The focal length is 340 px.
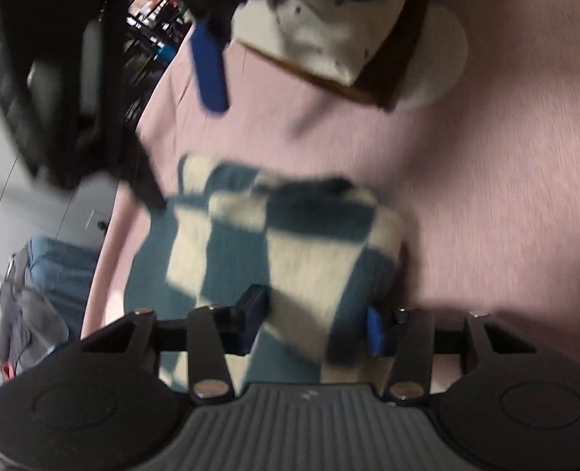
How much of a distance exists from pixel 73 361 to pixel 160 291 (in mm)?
156

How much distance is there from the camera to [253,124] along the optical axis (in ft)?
0.767

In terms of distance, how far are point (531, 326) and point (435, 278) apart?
0.153 ft

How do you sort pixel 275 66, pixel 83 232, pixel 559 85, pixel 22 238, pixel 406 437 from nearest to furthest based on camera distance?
pixel 406 437 → pixel 559 85 → pixel 275 66 → pixel 22 238 → pixel 83 232

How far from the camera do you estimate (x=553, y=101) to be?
0.347ft

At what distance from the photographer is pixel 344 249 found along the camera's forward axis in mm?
135

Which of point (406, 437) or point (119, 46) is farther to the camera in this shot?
point (119, 46)

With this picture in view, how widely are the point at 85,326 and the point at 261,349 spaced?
12.88 inches

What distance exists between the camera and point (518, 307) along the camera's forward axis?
10.3 centimetres

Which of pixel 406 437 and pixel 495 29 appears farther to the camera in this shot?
pixel 495 29

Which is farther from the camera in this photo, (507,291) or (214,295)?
(214,295)

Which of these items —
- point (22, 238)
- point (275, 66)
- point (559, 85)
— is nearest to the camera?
point (559, 85)

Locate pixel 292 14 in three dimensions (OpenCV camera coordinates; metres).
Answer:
(0.000, -0.110, 0.142)

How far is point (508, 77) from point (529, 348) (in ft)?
0.411

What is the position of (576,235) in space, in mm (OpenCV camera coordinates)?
(110, 3, 94)

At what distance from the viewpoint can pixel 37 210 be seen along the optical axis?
3.342ft

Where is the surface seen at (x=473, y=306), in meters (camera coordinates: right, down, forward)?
(0.071, 0.029, 0.116)

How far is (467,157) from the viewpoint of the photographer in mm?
134

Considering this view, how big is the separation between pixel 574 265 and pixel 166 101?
0.347 m

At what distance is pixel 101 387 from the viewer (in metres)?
0.057

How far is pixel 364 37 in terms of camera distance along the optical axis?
135mm

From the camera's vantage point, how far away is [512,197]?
11.7 cm

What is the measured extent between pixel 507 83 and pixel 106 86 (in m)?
0.170
